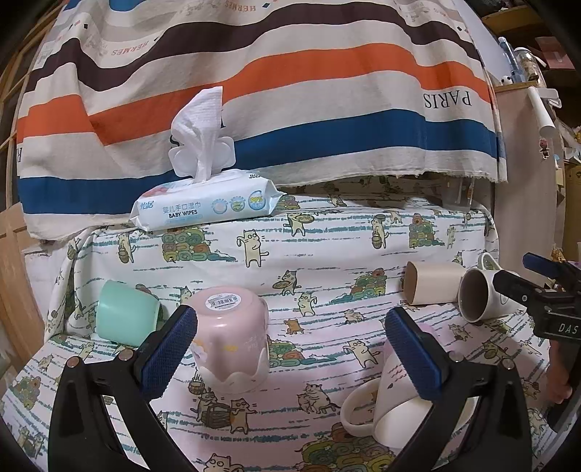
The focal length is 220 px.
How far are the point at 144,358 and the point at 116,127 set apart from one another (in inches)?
14.34

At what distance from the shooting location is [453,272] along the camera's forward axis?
29.8 cm

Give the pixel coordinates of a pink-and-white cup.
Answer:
[403, 407]

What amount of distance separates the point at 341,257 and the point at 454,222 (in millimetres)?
283

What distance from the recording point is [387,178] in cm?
50.5

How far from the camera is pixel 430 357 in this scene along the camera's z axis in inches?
2.43

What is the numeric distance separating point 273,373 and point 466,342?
25.8 cm

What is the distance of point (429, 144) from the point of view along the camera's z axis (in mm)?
368

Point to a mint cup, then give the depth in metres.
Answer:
(125,313), 0.230 metres

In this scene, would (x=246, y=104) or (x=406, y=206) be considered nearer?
(x=246, y=104)

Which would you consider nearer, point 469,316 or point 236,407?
point 236,407

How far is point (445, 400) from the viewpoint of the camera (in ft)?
0.145

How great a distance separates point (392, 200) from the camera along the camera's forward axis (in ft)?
1.448

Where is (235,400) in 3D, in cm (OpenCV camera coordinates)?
(-5.3, 15.5, 17.6)

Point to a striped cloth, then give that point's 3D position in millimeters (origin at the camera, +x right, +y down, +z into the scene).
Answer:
[290, 91], at (2, -252, 311)

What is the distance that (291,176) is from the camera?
1.267ft

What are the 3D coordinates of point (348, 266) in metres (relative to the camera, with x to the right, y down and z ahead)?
(0.092, 0.037, 0.339)

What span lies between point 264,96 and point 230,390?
1.353 ft

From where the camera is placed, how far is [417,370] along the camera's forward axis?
67 millimetres

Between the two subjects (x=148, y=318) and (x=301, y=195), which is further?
(x=301, y=195)
